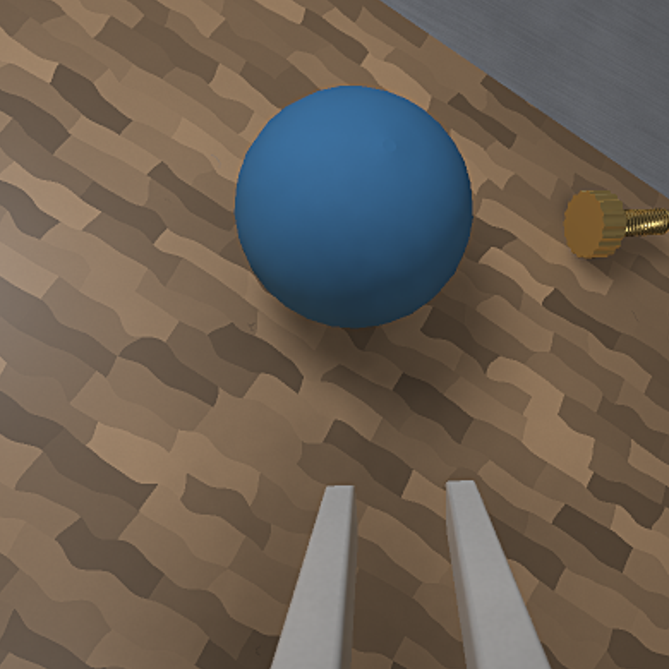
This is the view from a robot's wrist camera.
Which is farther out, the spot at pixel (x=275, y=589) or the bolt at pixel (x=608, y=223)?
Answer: the bolt at pixel (x=608, y=223)
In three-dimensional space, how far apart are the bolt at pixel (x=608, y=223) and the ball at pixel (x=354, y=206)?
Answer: 4.4 in
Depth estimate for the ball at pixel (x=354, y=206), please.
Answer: 6.3 in
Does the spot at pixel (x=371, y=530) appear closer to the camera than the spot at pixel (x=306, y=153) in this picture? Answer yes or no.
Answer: no
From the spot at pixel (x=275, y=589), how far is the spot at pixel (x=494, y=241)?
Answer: 5.4 in
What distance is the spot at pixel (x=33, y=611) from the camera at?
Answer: 7.0 in
